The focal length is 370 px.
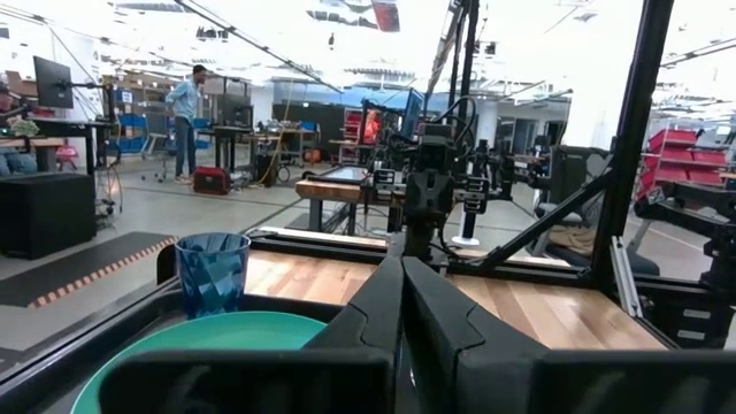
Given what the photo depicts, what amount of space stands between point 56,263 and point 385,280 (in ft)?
10.864

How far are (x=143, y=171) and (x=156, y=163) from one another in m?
0.228

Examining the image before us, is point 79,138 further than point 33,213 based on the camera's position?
Yes

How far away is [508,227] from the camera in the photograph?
4113mm

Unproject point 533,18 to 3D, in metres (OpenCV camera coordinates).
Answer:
(2.009, -2.359, 4.553)

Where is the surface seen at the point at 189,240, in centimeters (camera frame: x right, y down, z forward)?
(-23.2, 3.9, 47.6)

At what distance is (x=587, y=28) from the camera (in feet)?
14.762

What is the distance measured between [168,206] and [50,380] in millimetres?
4338

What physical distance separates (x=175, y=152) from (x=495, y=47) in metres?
4.596

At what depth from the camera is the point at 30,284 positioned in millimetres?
2239

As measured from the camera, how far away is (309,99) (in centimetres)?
545.3

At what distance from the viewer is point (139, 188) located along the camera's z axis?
196.81 inches

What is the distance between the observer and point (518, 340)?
2.37 inches

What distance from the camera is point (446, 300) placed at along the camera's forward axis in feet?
0.249

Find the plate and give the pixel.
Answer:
[197, 344]

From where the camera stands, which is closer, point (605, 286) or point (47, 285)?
point (605, 286)

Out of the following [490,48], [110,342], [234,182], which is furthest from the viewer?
[234,182]

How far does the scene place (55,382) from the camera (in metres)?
0.358
